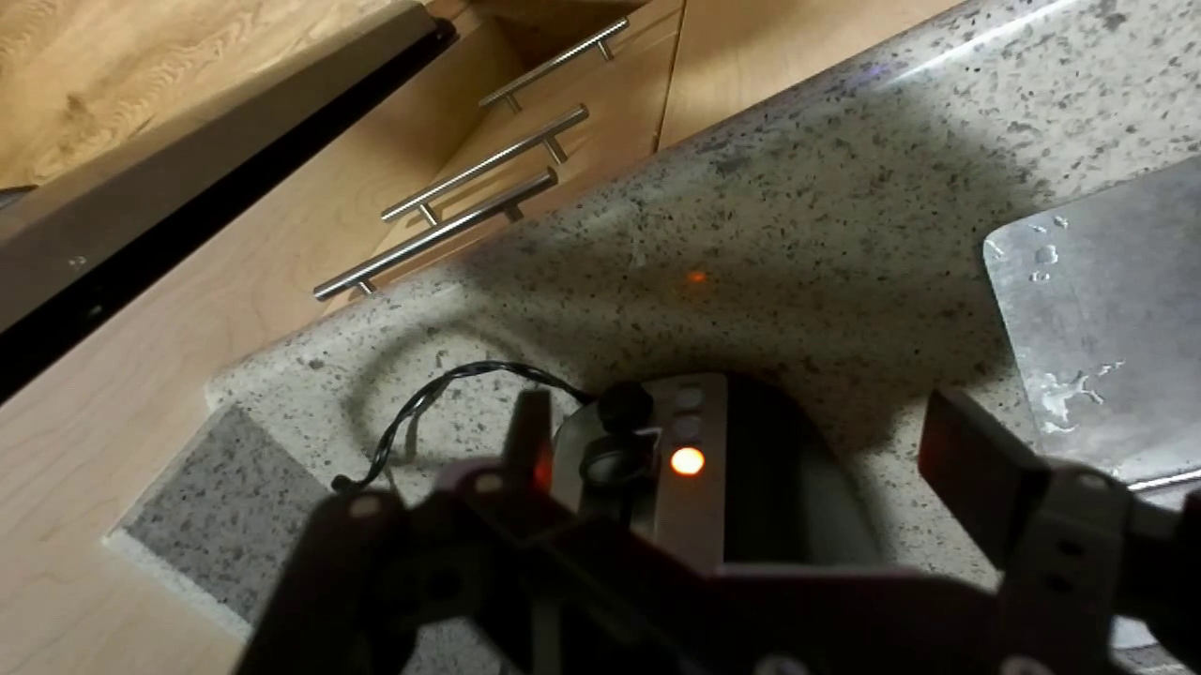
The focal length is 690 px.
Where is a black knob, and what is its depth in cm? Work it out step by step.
Location: (627, 404)
Edges: (599, 417), (651, 397)
Span in the image = √((651 - 599)² + (417 - 397)²) = 56 px
Physical span ≈ 2.8 cm
Distance = focal length × physical span / span in the image = 690 × 2.8 / 56 = 34.5 cm
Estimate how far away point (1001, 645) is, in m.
0.073
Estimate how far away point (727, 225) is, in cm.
33.0
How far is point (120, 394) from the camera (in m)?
0.401
